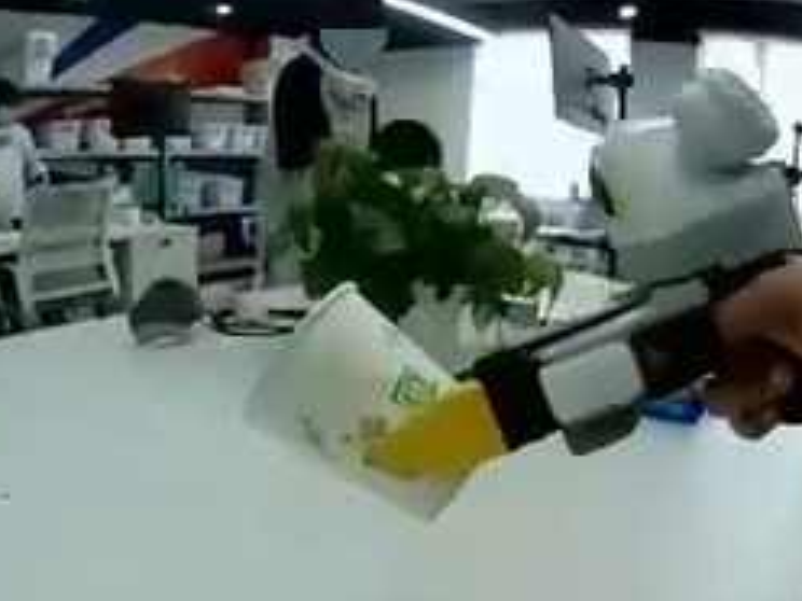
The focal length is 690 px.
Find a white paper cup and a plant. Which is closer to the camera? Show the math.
White paper cup: pixel (347, 379), depth ≈ 24.8 cm
Plant: pixel (412, 234), depth ≈ 82.9 cm
Comparison: 24.8 < 82.9
Closer to the camera: white paper cup
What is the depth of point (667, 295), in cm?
23.2
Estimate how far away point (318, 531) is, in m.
0.53
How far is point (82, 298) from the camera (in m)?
2.90
